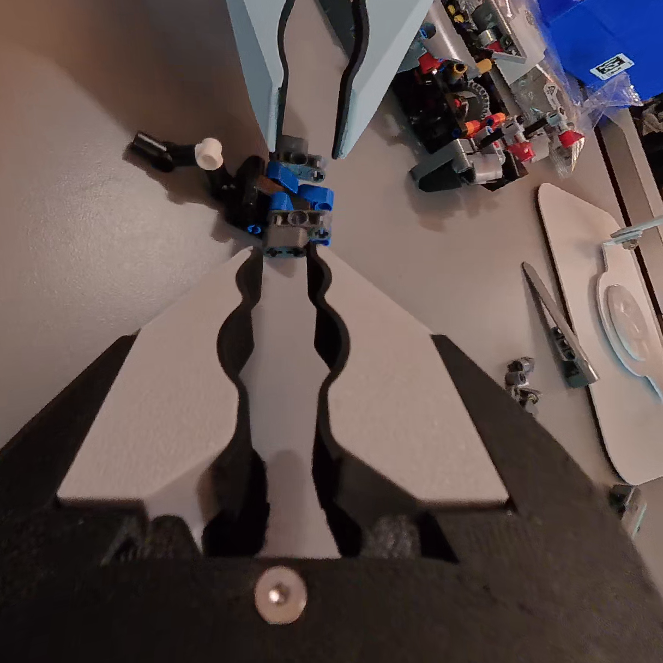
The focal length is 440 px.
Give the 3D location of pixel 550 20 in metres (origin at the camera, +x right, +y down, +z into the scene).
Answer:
(0.197, -0.287, 0.402)

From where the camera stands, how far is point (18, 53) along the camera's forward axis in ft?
0.400

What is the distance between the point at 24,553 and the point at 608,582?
0.242ft

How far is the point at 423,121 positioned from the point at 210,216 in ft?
0.518

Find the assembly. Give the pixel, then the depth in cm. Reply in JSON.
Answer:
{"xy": [271, 192], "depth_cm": 15.5}

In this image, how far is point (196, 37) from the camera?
170 millimetres

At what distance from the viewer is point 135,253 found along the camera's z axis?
13.5 cm

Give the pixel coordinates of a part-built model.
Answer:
(470, 130)

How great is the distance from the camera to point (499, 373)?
261mm

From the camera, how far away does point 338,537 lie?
165mm

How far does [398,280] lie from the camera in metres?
0.221

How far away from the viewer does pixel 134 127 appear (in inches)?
5.66

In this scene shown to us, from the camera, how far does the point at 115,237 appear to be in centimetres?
13.2

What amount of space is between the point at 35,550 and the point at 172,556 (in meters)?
0.018

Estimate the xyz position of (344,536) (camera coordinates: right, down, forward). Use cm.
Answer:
(0.3, 7.2, 16.6)
